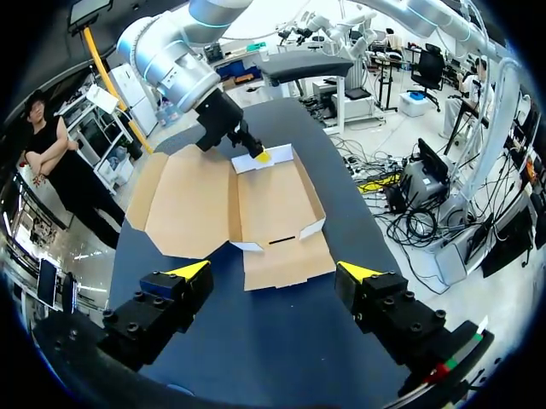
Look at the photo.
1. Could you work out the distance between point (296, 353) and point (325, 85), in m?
It's about 2.31 meters.
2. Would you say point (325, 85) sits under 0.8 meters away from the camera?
no
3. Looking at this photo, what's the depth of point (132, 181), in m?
2.16 meters from the camera.
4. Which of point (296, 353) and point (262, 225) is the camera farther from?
Point (262, 225) is more distant.
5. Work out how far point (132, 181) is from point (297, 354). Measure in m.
roughly 3.03 meters
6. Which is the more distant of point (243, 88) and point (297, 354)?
point (243, 88)
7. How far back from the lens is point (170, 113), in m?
Maybe 2.95 meters.
